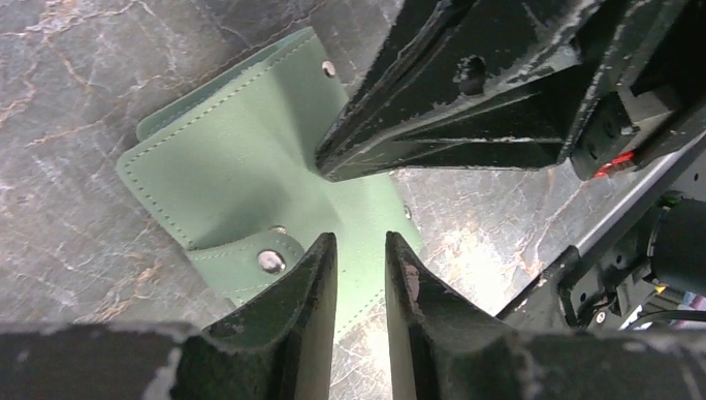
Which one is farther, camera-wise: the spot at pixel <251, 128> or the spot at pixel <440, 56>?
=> The spot at pixel <251, 128> sits farther back.
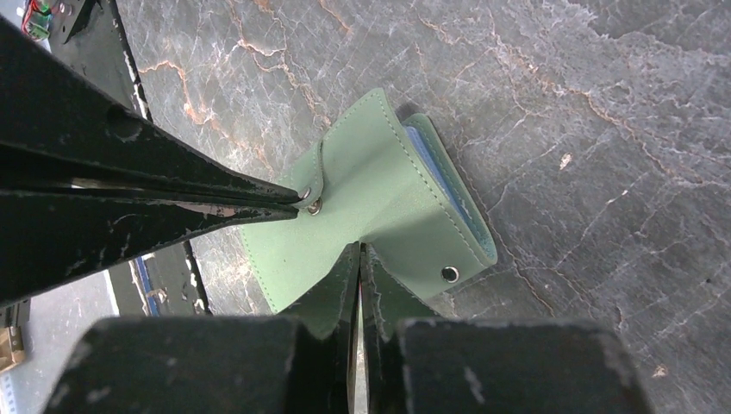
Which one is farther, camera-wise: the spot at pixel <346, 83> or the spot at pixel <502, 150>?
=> The spot at pixel <346, 83> sits farther back.
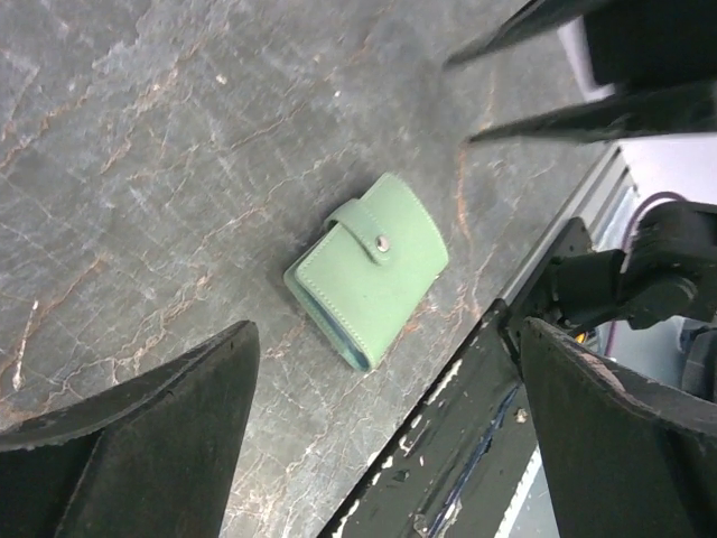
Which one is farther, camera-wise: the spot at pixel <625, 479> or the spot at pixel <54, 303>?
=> The spot at pixel <54, 303> sits farther back.
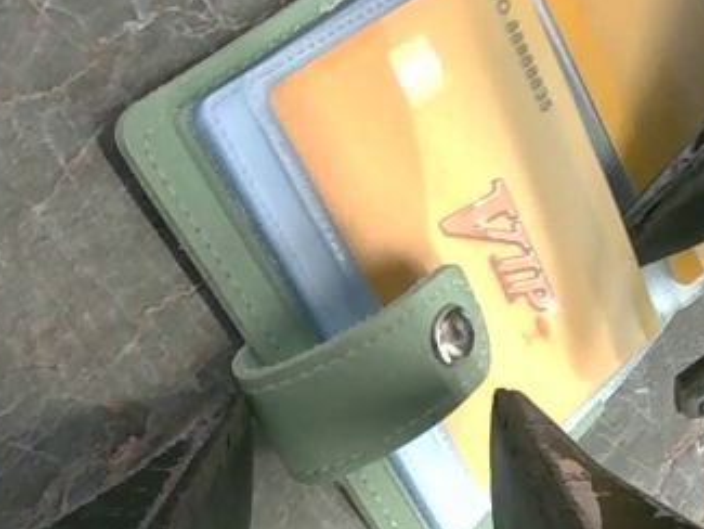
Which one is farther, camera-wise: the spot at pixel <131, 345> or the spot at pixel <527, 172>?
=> The spot at pixel <527, 172> sits farther back.
